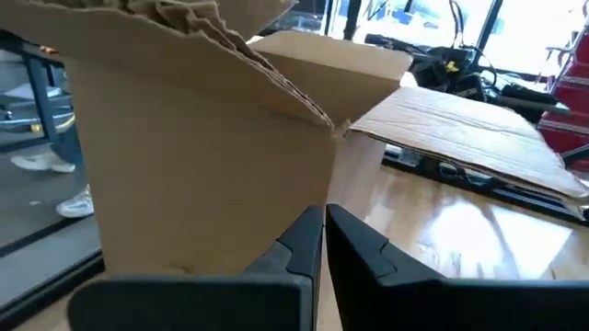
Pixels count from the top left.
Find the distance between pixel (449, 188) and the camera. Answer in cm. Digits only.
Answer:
71.6
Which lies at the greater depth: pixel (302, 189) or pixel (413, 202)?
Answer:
pixel (413, 202)
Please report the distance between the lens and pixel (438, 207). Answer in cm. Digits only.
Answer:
63.6
